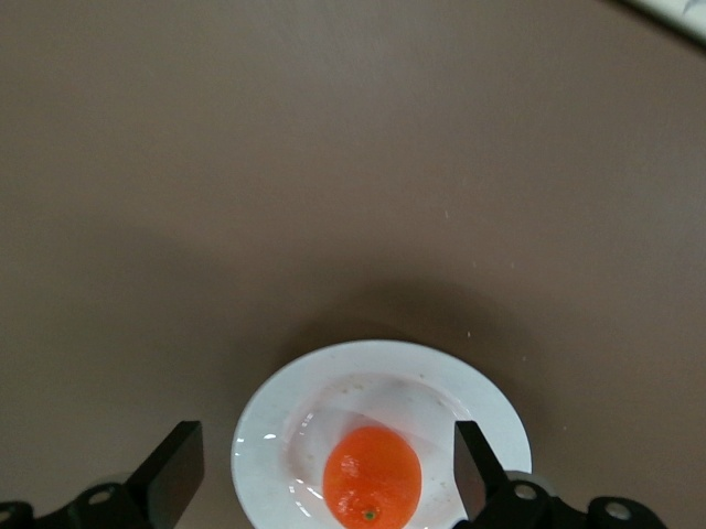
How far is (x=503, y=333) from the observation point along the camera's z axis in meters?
0.316

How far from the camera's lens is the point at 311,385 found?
31.7 cm

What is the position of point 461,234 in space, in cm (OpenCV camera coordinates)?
(7.4, -2.5, 30.0)

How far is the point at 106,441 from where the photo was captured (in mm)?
363

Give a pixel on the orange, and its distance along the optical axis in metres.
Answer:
(372,477), 0.302 metres

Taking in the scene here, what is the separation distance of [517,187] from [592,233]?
62mm

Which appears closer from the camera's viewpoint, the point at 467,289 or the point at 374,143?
the point at 374,143

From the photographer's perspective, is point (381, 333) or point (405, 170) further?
point (381, 333)

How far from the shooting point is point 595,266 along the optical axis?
0.980 feet

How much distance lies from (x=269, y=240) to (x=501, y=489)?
0.777 ft

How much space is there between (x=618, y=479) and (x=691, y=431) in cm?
6.7

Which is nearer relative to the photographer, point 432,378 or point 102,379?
point 432,378

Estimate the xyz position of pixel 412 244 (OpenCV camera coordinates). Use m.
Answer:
(0.039, -0.018, 0.303)

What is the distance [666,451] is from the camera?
1.096ft

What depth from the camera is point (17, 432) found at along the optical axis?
36.5 cm

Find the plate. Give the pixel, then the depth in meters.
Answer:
(277, 409), 0.322 meters

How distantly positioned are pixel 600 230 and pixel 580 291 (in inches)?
1.76

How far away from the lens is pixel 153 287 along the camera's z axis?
0.323 metres

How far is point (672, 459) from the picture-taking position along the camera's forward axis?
0.335 metres
